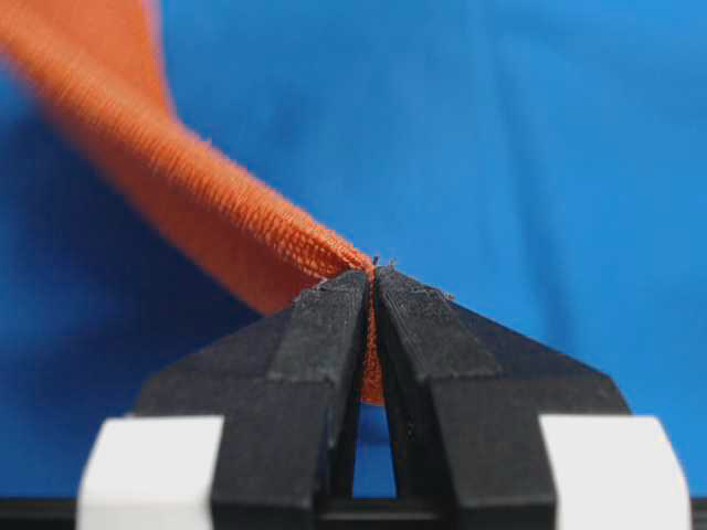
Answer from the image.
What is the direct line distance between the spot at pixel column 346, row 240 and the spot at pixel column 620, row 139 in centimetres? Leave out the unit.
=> 14.3
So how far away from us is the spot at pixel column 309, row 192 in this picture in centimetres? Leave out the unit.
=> 33.7
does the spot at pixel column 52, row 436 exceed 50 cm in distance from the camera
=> no
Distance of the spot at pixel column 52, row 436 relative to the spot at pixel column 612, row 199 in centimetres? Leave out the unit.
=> 27.5
